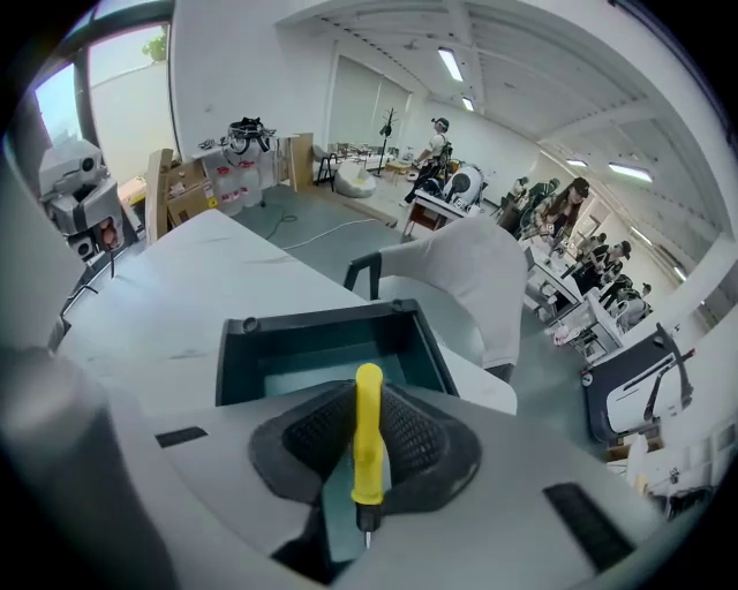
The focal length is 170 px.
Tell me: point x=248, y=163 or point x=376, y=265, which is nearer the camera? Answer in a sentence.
The nearer one is point x=376, y=265.
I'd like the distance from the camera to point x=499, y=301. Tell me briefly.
Maybe 42.7cm.
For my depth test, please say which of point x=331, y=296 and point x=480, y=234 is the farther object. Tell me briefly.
Probably point x=480, y=234.
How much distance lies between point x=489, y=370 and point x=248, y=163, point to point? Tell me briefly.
roughly 252.8cm
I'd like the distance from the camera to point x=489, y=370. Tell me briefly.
Around 39.0cm.
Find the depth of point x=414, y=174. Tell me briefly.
428.5cm or so.
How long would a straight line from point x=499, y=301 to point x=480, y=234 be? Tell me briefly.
Straight line: 20.1cm.
